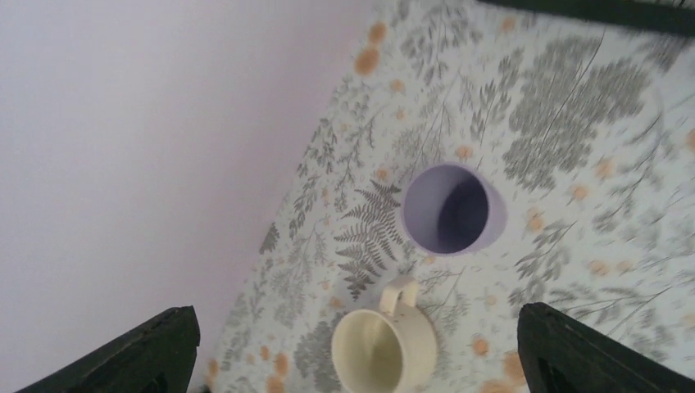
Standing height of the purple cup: 4.1 inches
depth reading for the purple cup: 14.5 inches
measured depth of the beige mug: 16.4 inches
